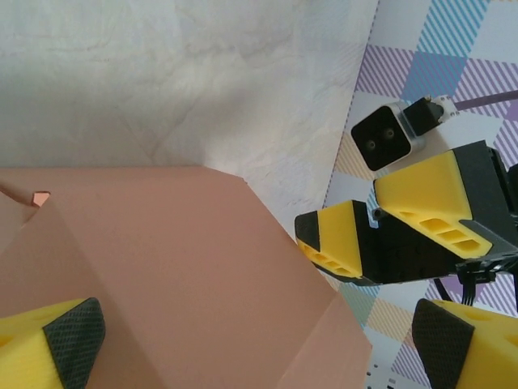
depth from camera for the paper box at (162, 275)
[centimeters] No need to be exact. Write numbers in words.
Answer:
Twelve centimetres.
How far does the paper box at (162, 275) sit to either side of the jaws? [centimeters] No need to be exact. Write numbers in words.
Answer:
Four centimetres left.
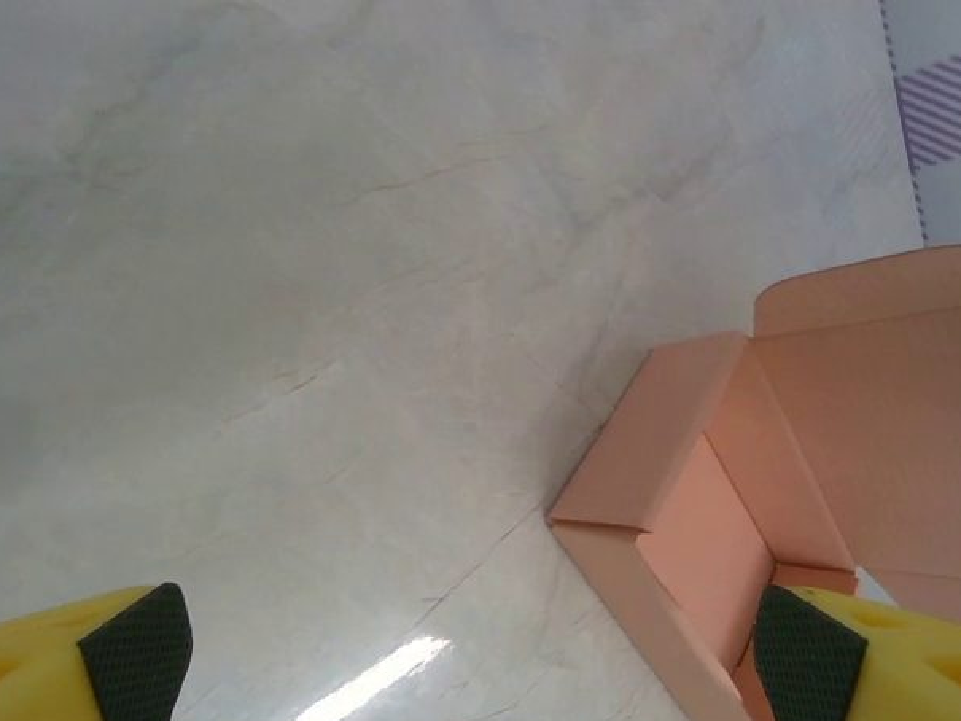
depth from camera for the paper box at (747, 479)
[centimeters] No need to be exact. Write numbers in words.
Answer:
Thirty centimetres.
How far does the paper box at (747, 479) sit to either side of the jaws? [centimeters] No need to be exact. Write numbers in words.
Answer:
Thirteen centimetres right.
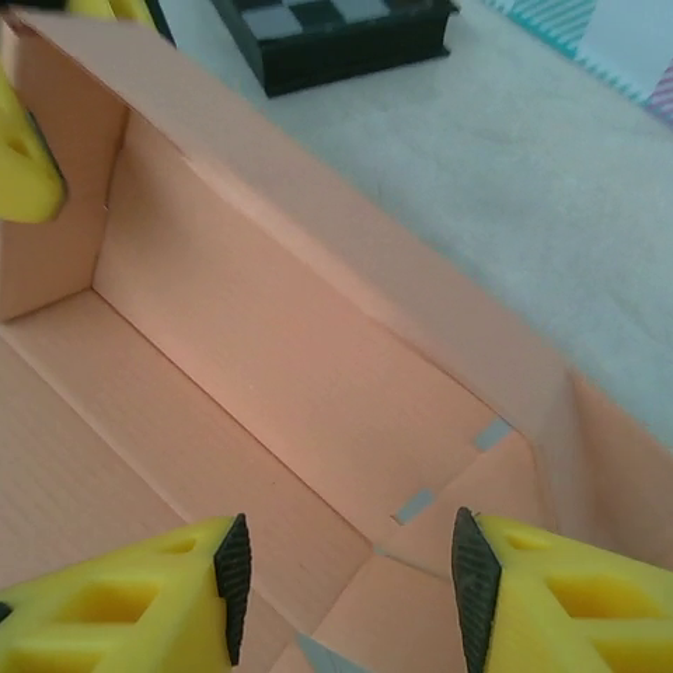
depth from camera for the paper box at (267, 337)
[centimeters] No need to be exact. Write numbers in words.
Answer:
Eighteen centimetres.
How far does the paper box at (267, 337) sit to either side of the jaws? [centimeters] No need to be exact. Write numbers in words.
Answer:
Three centimetres left.
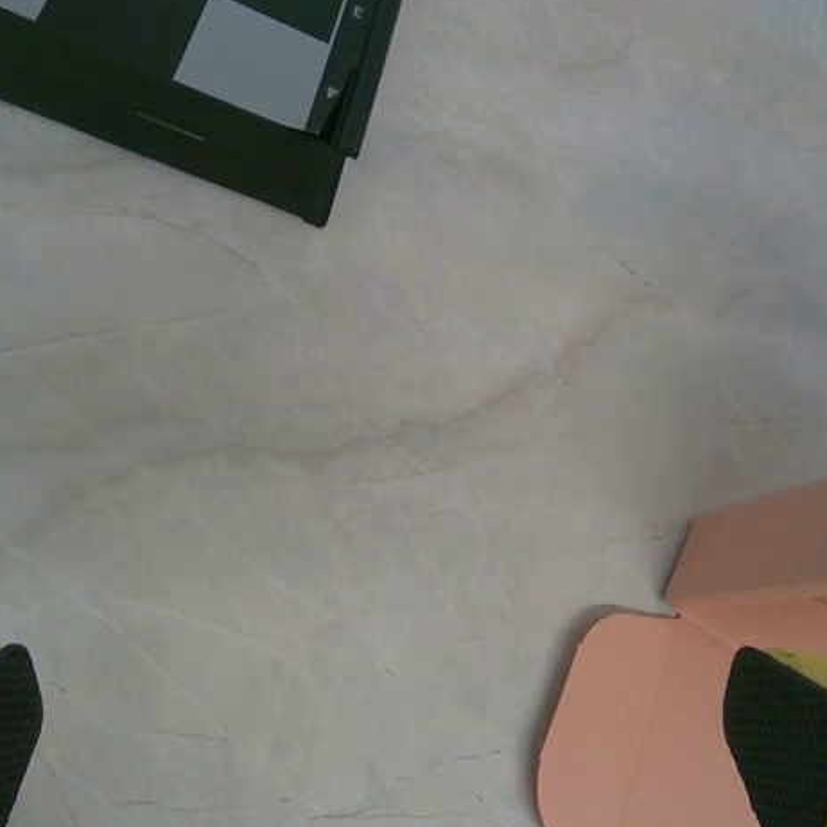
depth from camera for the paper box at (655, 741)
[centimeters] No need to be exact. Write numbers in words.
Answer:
Twenty-four centimetres.
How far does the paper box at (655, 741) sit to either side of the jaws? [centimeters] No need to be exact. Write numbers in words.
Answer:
Nine centimetres right.
